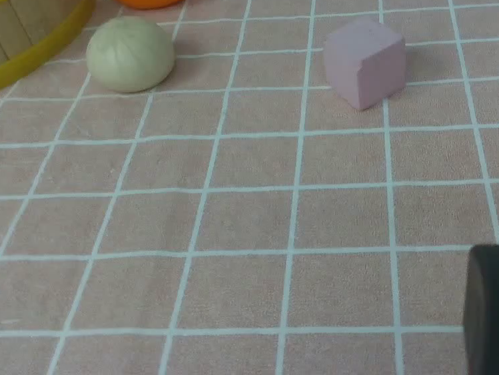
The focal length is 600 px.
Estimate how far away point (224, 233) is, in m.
0.298
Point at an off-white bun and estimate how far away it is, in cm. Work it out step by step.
Pixel: (130, 54)
Edges: (86, 54), (175, 54)
Size in pixels = 175 - 86 = 89 px
Real size ≈ 5.3 cm
Depth = focal length × real size / size in pixels = 600 × 5.3 / 89 = 35.7 cm
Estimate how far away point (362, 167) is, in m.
0.319
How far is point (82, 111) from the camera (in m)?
0.377
